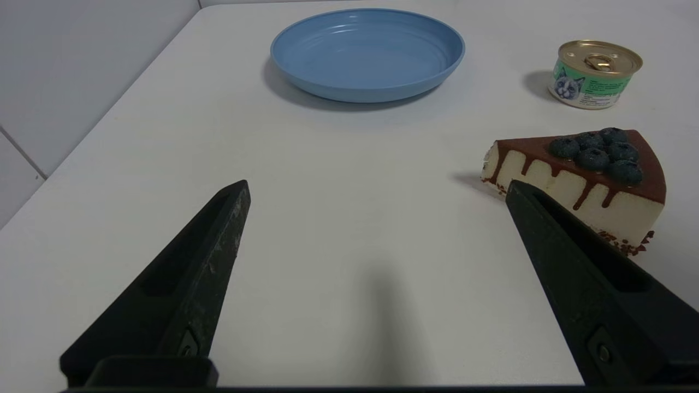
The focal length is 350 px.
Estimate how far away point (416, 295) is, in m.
0.190
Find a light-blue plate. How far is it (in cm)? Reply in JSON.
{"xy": [362, 55], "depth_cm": 39.3}
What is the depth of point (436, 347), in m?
0.170
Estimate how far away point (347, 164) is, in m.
0.270
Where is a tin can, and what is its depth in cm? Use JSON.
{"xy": [596, 67], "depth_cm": 29.7}
